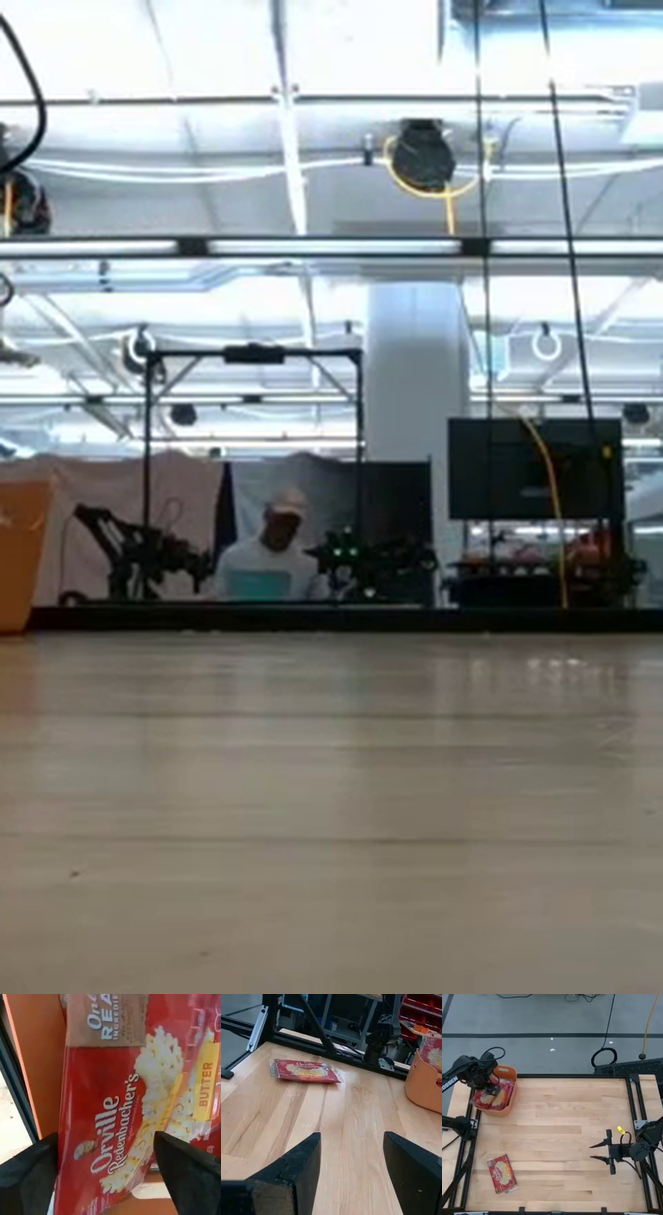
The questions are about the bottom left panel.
Input: How far must the arm move sideways so the gripper is aligned with the red popcorn bag @ column 140, row 1110?
Output: Right by 0.8 inches
Input: Distance from the jaw tips to the red popcorn bag @ column 140, row 1110 along the approach axis?
Output: About 0.8 inches
